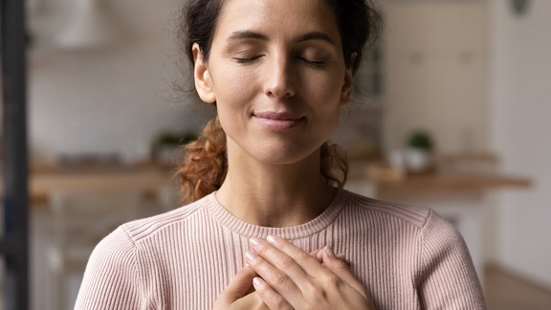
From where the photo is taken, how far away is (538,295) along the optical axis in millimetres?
6079

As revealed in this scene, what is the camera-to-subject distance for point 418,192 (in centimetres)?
465

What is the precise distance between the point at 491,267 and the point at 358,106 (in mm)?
6331

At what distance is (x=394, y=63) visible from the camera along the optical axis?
722cm

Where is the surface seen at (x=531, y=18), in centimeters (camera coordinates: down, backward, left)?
(-101, -666, -189)

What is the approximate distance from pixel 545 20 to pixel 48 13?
12.6 feet

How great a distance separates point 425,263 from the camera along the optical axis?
99cm

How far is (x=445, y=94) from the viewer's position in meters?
7.33

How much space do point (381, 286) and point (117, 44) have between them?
650 centimetres

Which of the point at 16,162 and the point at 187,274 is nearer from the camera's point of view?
the point at 187,274

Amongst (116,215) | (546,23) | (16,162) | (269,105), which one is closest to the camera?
(269,105)

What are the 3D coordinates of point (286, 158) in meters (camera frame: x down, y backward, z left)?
(0.00, -0.93, -0.01)

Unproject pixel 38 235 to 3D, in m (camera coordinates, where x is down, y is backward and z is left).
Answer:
(0.46, -5.18, 1.36)

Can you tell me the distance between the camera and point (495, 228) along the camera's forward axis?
24.0 feet

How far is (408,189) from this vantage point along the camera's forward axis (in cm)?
462

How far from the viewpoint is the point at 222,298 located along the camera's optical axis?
949 mm

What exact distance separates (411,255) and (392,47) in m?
6.32

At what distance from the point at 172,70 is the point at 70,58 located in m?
2.02

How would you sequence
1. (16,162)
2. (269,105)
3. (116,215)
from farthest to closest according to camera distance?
(116,215)
(16,162)
(269,105)

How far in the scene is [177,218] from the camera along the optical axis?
1.02 m

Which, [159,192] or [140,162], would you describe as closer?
[159,192]

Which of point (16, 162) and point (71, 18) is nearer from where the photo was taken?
point (16, 162)

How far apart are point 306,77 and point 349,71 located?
106 millimetres
